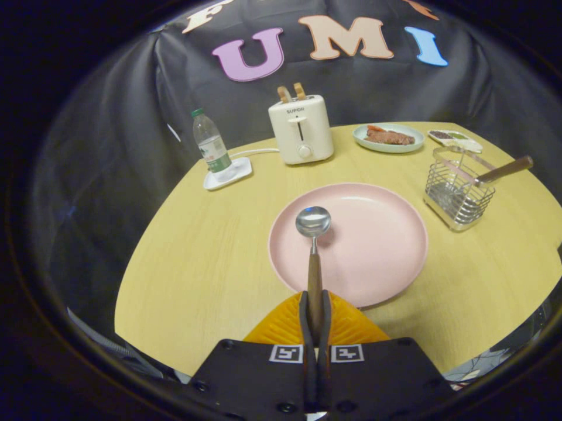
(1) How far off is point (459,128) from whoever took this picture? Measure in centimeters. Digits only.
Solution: 45.4
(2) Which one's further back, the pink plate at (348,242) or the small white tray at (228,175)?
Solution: small white tray
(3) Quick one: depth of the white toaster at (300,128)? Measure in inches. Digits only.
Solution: 14.8
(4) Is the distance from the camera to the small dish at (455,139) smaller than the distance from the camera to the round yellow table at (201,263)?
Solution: No.
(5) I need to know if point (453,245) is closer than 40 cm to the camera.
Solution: Yes.
